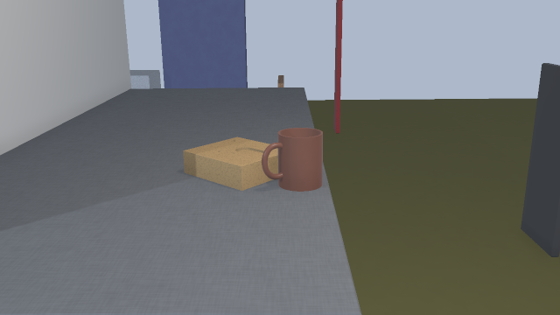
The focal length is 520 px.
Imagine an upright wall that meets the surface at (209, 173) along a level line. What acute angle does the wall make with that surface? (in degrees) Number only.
0
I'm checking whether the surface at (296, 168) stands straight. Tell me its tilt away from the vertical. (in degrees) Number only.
0
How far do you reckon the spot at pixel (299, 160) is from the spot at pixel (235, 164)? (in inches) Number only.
4
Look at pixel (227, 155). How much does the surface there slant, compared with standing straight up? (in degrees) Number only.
90
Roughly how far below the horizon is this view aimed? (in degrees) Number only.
16
